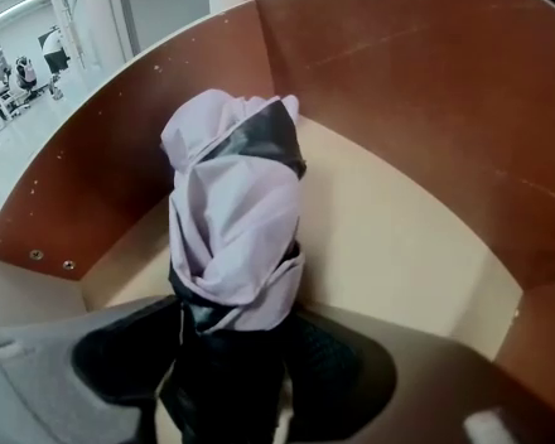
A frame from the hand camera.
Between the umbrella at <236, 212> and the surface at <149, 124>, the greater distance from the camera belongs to the surface at <149, 124>.
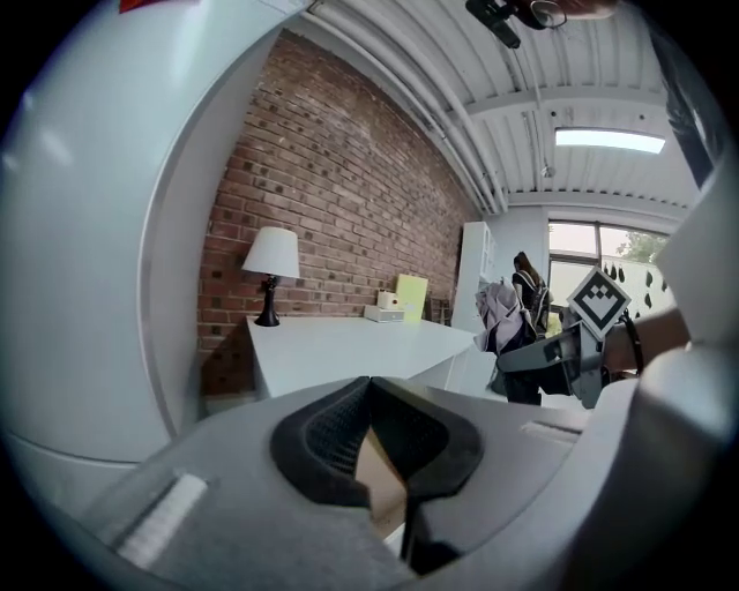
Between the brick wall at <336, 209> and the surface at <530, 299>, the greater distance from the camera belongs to the surface at <530, 299>.
